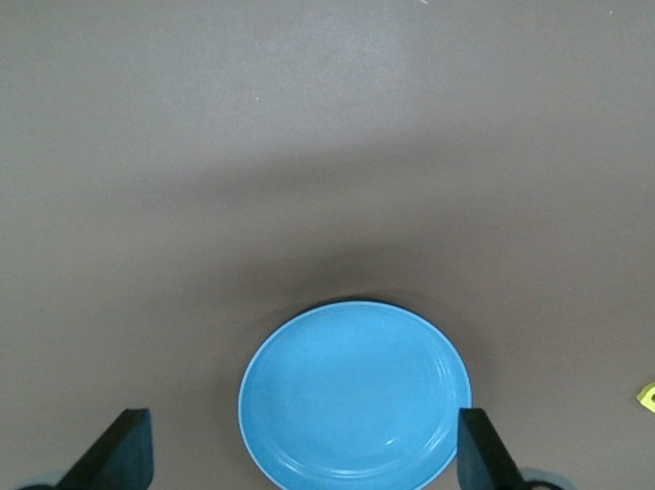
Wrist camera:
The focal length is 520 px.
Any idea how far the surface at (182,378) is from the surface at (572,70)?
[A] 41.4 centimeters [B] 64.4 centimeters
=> A
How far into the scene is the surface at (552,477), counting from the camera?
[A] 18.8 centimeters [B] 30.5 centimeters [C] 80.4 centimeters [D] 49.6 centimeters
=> D
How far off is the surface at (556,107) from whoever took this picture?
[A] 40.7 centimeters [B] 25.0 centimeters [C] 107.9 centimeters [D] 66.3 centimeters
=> A
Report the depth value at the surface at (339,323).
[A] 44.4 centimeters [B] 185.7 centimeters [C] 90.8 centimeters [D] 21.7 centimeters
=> A
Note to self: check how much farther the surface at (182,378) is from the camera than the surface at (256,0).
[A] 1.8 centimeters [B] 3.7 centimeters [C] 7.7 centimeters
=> C
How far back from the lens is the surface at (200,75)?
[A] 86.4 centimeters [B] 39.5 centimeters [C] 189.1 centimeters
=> B
